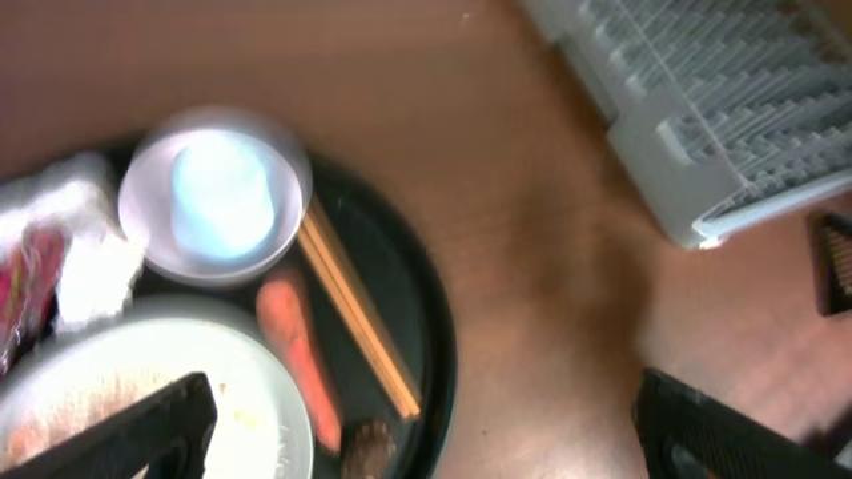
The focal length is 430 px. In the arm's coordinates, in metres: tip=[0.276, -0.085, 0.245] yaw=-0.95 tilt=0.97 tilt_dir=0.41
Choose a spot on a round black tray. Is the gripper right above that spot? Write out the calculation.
Round black tray: at (389, 257)
Spot straight below the gripper: (323, 440)
Offset right in the picture: about 0.042 m
Offset up in the picture: about 0.153 m
Picture right, in the arm's axes = (cos(yaw), sin(yaw)) = (cos(-0.95), sin(-0.95)) = (0.582, -0.813)
Picture up, in the arm's axes = (-sin(yaw), cos(yaw)) = (0.813, 0.582)
Move = offset right * picture right + offset up * picture up = 0.042 * (0.582, -0.813) + 0.153 * (0.813, 0.582) = (0.149, 0.055) m
Target = tip + move = (0.276, -0.085) + (0.149, 0.055) = (0.425, -0.030) m
Length of the move = sqrt(0.149^2 + 0.055^2) = 0.159 m
Lined up (within 0.02 m)? 0.159 >= 0.02, so no
